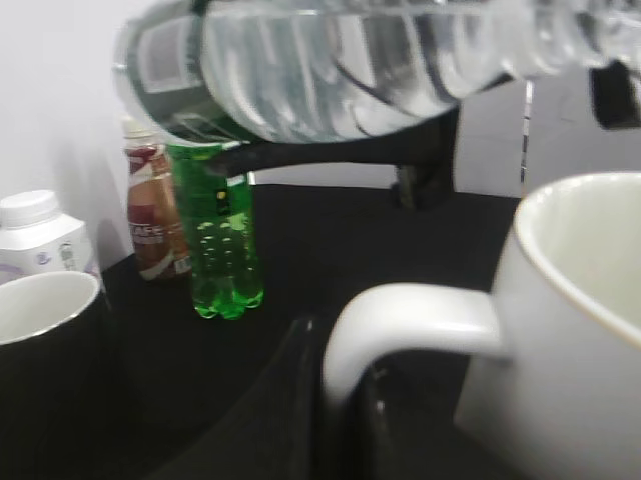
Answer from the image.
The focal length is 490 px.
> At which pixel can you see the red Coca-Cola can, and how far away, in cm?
No red Coca-Cola can in view
